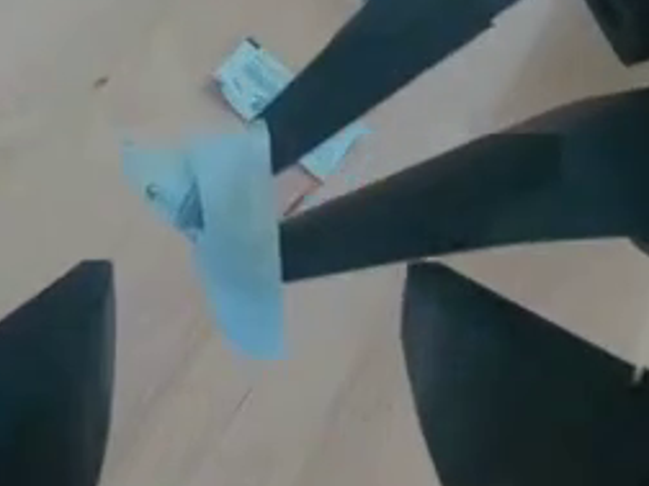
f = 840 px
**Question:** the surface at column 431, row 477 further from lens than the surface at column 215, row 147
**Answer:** Yep

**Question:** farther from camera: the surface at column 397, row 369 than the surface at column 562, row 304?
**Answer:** Nope

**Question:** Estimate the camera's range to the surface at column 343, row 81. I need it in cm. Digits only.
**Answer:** 11.8

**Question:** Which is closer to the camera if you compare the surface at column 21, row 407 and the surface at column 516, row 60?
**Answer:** surface at column 21, row 407

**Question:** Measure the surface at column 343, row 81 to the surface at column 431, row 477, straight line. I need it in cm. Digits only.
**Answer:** 20.8

